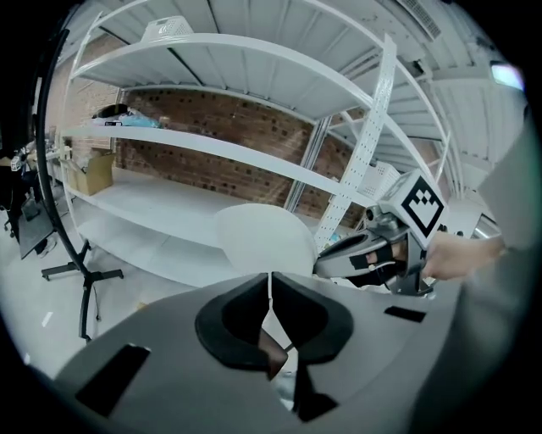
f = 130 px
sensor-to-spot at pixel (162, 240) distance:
88.9cm
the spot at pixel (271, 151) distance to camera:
103.0cm
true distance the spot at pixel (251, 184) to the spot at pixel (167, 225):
76.9cm
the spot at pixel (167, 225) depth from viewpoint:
53.3cm
